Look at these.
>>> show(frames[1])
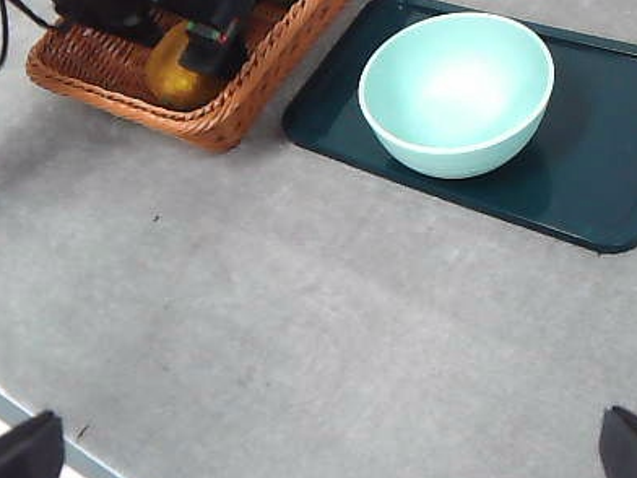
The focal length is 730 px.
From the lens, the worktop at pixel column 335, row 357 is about 43 cm away.
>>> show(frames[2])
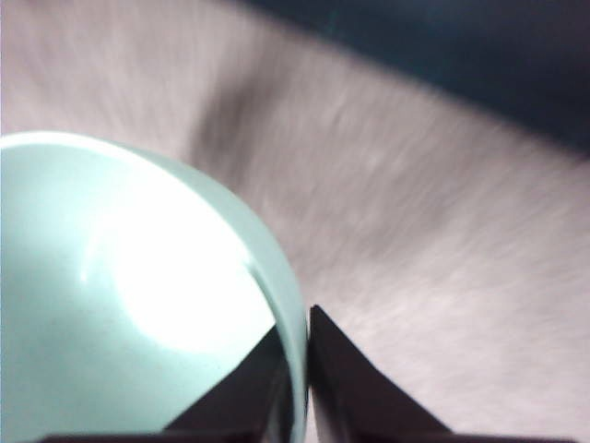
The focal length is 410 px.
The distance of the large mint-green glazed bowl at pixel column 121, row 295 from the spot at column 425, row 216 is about 13 cm.
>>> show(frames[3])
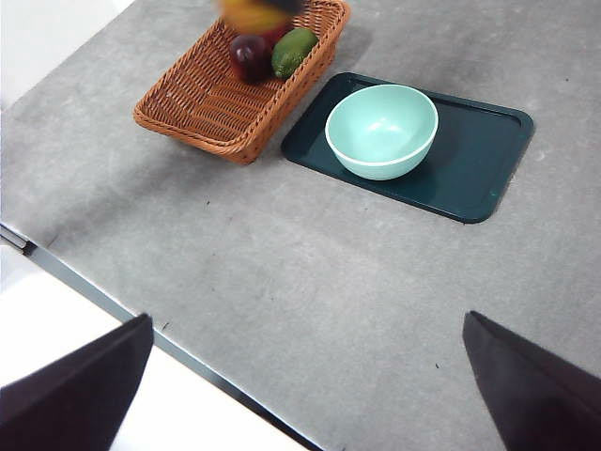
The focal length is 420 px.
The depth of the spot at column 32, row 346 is 47 cm.
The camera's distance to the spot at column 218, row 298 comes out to 45 cm.
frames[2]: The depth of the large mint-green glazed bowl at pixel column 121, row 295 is 15 cm.
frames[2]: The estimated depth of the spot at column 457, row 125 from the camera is 18 cm.
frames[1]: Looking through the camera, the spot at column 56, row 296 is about 51 cm away.
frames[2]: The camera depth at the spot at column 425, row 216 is 19 cm.
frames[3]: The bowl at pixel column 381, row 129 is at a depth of 51 cm.
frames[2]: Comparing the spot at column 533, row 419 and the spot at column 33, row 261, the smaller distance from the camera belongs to the spot at column 33, row 261.
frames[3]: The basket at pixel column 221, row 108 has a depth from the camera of 60 cm.
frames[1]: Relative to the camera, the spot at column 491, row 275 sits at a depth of 44 cm.
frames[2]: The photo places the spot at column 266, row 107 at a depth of 19 cm.
